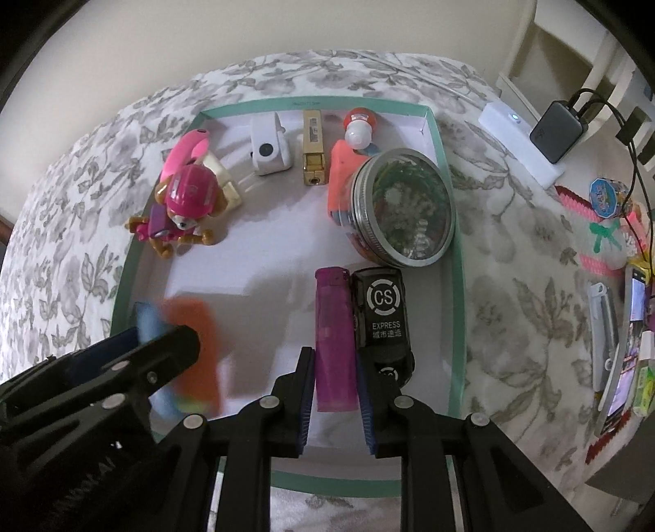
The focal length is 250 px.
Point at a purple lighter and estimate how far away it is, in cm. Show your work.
Location: (335, 325)
Opposite edges: (315, 340), (354, 338)
Apparent span = √((354 − 315)² + (340 − 338)²) = 39 px
Real span ≈ 1.9 cm
Distance from the camera = focal length × real span ÷ apparent span = 250 × 1.9 ÷ 39 = 12.2 cm
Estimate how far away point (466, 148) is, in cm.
19.8
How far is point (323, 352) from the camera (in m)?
0.119
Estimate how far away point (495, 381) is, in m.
0.141
